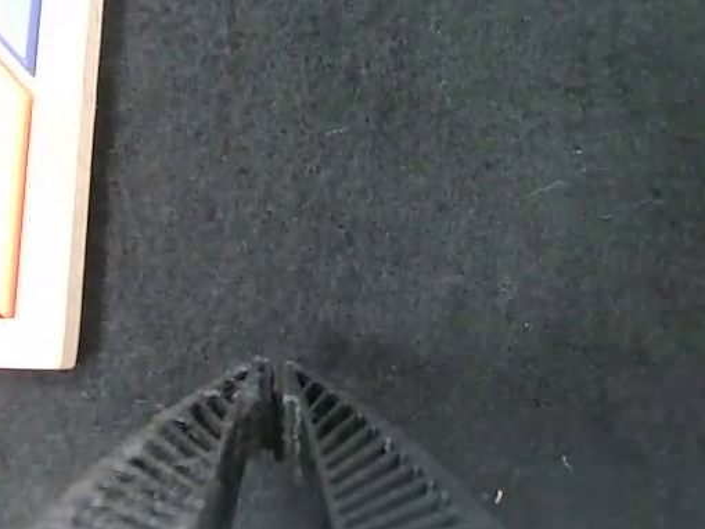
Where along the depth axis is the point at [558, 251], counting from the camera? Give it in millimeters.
Its depth is about 144 millimeters.
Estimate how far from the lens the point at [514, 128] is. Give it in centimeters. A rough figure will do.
About 15 centimeters from the camera.
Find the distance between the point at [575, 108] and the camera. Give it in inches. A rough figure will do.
6 inches, roughly.
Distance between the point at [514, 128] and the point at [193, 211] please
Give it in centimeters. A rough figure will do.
Estimated: 7 centimeters.
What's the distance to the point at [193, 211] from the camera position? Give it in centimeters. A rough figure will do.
The depth is 14 centimeters.
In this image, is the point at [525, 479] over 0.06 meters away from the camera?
Yes
